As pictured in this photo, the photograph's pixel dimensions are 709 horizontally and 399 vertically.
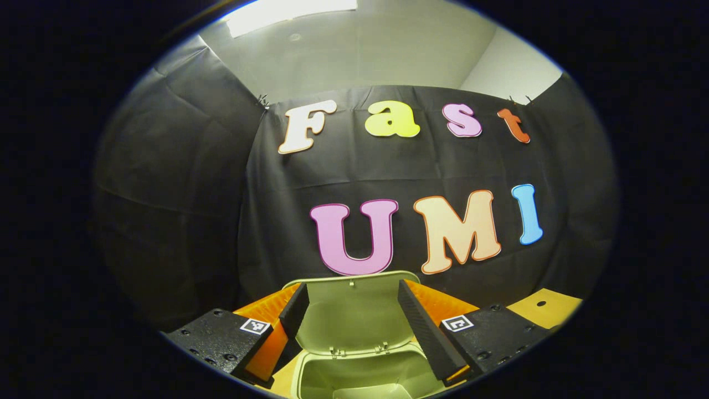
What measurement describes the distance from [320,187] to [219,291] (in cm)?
60.6

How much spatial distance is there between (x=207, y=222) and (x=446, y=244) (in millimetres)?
817

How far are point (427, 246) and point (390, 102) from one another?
70.7cm

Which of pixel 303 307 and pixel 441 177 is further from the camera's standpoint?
pixel 441 177

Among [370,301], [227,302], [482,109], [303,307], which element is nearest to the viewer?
[303,307]

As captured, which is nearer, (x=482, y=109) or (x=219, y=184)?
(x=219, y=184)

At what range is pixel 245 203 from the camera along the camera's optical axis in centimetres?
64.2

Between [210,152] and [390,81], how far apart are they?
2049 millimetres

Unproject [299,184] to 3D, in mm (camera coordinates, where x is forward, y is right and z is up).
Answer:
(654, -209, 84)

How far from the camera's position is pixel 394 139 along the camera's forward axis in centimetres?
63.7

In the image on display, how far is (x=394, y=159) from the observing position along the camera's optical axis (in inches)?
24.52

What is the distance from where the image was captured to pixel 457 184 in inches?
22.59

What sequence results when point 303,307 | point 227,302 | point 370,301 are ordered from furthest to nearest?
point 227,302, point 370,301, point 303,307

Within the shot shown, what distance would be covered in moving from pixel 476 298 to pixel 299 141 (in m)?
1.061

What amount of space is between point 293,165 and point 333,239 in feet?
1.204

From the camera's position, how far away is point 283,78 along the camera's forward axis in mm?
1354

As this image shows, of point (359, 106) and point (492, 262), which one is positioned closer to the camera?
point (492, 262)

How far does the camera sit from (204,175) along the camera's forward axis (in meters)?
0.418

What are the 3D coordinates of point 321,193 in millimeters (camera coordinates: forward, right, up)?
(636, -117, 40)

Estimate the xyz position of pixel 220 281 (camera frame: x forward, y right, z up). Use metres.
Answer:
(0.447, -0.489, -0.326)

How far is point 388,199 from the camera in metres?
0.598

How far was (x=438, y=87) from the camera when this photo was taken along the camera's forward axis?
0.673m

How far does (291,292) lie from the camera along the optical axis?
4.91 inches
